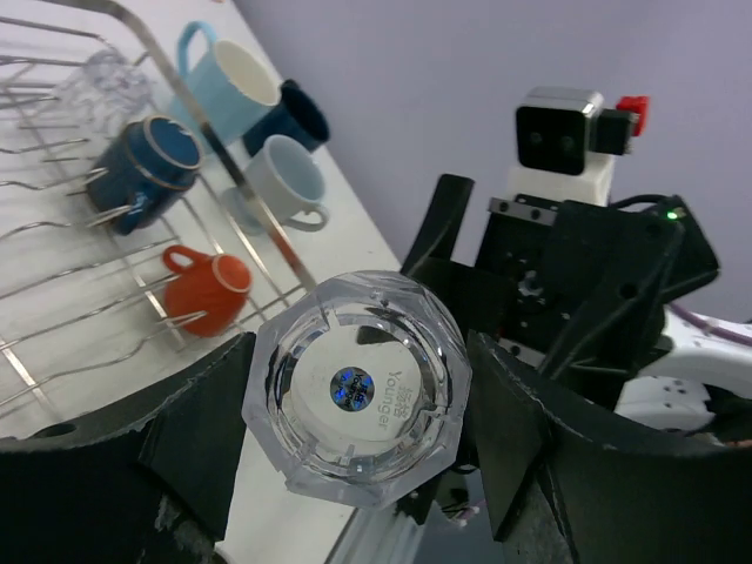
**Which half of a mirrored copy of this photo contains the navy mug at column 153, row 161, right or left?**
right

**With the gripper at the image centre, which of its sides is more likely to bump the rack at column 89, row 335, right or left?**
left

